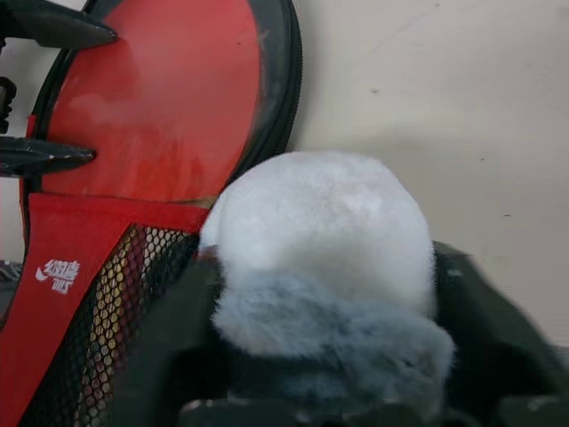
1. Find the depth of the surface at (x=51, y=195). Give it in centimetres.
18.8
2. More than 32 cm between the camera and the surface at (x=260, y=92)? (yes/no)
no
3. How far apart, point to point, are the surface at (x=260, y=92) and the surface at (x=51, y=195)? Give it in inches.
5.1
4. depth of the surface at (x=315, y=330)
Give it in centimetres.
6.2
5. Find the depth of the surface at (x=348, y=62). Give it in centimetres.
15.3
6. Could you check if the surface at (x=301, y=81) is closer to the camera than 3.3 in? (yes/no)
no
